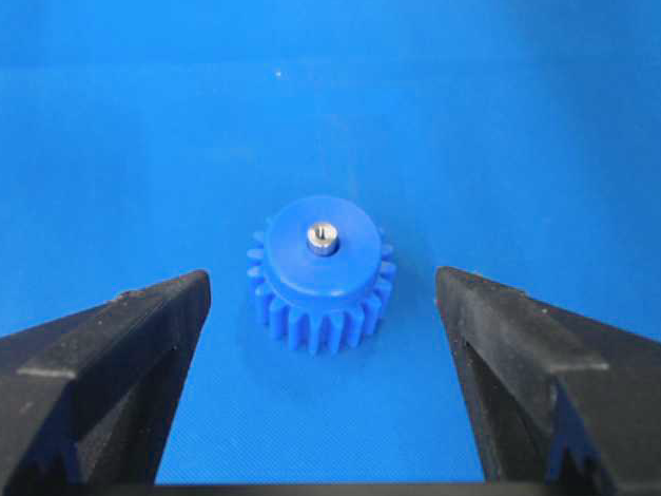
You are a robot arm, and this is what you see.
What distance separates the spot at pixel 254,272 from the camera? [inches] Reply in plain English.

The distance from the camera to the spot at pixel 254,272 is 11 in.

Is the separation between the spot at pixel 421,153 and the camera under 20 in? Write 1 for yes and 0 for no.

1

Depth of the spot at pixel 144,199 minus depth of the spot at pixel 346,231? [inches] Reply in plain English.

Seen from the camera, the spot at pixel 144,199 lies further off than the spot at pixel 346,231 by about 2 in.

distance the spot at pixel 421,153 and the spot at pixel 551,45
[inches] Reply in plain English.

Straight-line distance, the spot at pixel 421,153 to the spot at pixel 551,45: 5 in.

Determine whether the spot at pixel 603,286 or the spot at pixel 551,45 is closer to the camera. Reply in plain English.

The nearer to the camera, of the spot at pixel 603,286 and the spot at pixel 551,45, is the spot at pixel 603,286.

